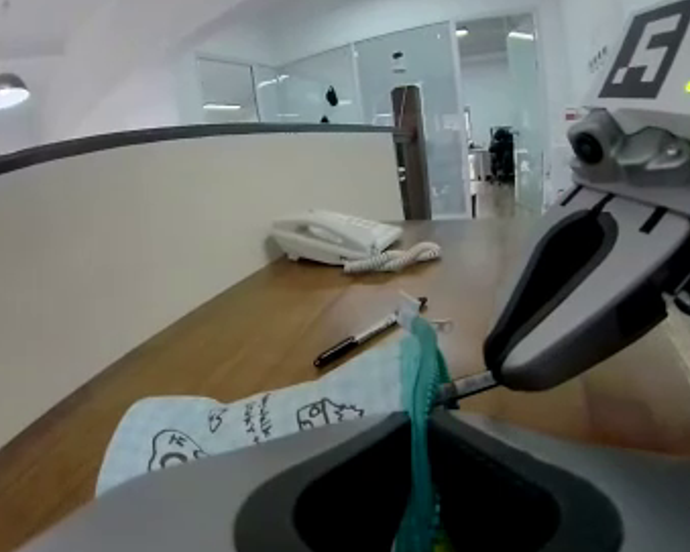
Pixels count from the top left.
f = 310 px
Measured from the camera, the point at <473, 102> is 3381mm away.
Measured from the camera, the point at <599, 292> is 89mm away.
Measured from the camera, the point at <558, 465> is 54mm away.
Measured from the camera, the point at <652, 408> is 138mm away.
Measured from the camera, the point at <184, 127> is 456mm away.
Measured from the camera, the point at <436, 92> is 3184mm away.
